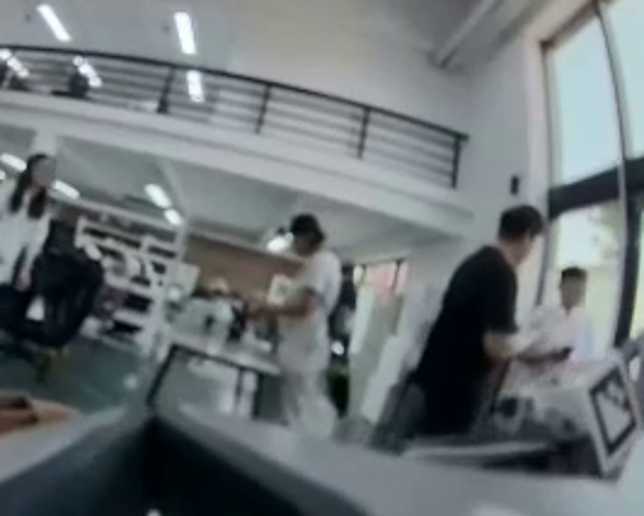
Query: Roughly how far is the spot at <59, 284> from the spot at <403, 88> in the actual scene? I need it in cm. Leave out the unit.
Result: 467
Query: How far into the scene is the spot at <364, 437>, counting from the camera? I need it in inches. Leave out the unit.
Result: 151
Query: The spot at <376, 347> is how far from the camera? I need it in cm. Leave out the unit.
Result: 554
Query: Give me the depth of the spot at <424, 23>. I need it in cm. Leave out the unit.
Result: 492
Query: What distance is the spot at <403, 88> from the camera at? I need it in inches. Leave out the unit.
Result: 190
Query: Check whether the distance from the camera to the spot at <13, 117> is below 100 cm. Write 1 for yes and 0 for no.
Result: 0
